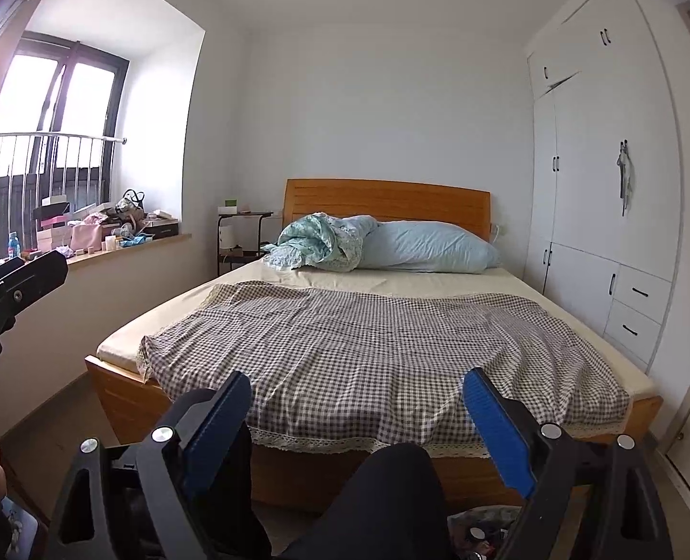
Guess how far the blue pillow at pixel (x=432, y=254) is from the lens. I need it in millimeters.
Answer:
The camera is separated from the blue pillow at pixel (x=432, y=254) by 1697 millimeters.
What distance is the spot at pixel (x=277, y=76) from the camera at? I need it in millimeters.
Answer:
The spot at pixel (x=277, y=76) lies at roughly 2231 millimeters from the camera.
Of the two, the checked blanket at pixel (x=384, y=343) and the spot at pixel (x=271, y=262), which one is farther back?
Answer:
Looking at the checked blanket at pixel (x=384, y=343) and the spot at pixel (x=271, y=262), the one further back is the spot at pixel (x=271, y=262).
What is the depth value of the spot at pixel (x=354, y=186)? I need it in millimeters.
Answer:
The depth of the spot at pixel (x=354, y=186) is 2338 millimeters.
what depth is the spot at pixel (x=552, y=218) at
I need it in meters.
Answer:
Seen from the camera, the spot at pixel (x=552, y=218) lies at a depth of 1.856 meters.
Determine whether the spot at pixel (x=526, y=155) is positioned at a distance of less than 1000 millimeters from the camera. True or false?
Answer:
false
